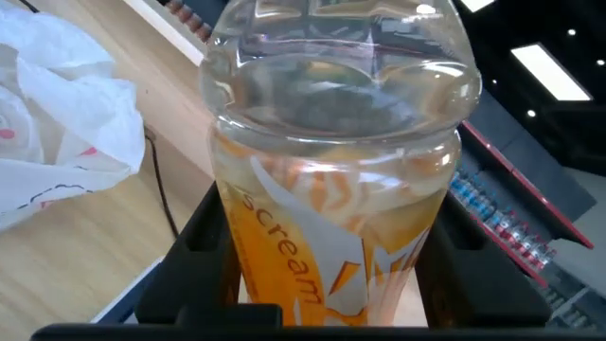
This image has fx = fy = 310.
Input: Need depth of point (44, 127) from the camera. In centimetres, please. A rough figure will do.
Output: 27 cm
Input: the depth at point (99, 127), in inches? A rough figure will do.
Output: 10 in
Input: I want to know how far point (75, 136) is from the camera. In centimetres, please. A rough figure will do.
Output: 26 cm
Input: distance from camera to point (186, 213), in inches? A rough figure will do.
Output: 16 in
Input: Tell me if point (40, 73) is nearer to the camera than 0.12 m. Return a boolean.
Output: False
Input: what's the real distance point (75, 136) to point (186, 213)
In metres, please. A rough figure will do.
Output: 0.16 m
